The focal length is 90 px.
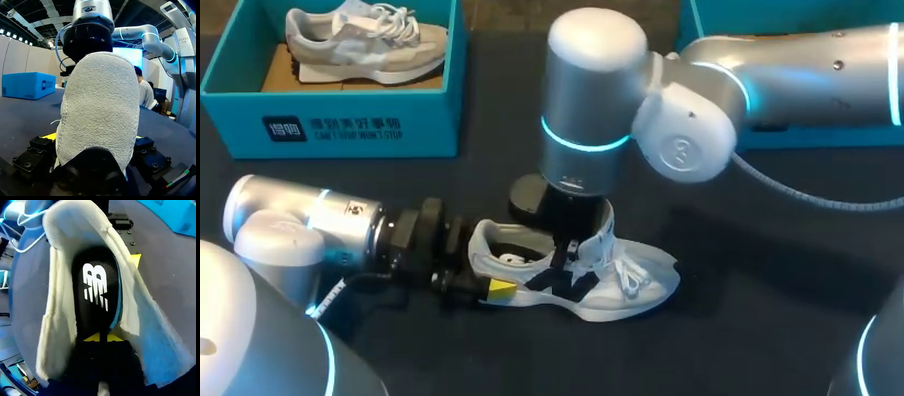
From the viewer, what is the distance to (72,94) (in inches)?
2.37

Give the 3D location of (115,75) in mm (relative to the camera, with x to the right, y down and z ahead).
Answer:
(13, -16, 61)

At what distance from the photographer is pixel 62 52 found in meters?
2.25

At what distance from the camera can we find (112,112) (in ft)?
0.18

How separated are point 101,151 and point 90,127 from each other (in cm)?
1.7

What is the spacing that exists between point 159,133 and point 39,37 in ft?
21.37

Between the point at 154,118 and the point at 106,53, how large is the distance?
1.206ft

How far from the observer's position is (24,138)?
100mm

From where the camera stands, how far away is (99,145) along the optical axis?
4.9cm

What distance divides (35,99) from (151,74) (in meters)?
2.98

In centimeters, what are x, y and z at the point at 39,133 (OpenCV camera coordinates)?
(-11.7, 7.0, 13.3)

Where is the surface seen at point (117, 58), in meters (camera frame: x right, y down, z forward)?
(0.017, -0.033, 0.066)

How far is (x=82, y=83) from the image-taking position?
0.06 meters

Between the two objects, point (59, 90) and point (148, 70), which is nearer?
point (59, 90)

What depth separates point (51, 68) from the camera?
234.2cm

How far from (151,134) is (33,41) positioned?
6.81 metres

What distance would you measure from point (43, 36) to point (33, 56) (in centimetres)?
364.9

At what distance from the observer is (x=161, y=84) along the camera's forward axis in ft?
8.37

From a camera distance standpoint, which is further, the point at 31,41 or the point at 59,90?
the point at 31,41

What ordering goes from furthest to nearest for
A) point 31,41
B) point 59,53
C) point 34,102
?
point 31,41, point 59,53, point 34,102

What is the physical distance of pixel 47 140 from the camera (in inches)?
2.45

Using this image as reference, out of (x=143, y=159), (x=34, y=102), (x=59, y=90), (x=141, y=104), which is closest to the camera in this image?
(x=143, y=159)

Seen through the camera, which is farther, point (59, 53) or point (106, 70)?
point (59, 53)
